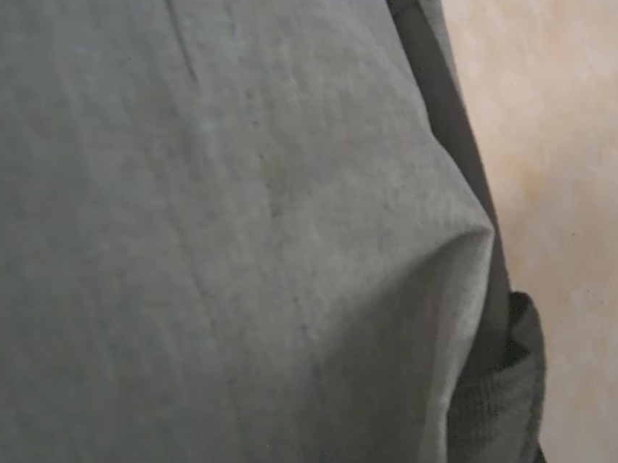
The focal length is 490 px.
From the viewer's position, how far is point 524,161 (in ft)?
0.809

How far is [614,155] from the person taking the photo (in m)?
0.291

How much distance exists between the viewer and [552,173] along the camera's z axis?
0.256m

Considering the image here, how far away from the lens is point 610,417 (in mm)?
237

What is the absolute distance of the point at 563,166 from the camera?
10.30 inches

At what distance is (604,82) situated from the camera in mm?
305

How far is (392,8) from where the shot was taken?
169 millimetres

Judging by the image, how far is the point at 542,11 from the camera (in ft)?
0.931

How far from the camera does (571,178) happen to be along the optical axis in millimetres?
263
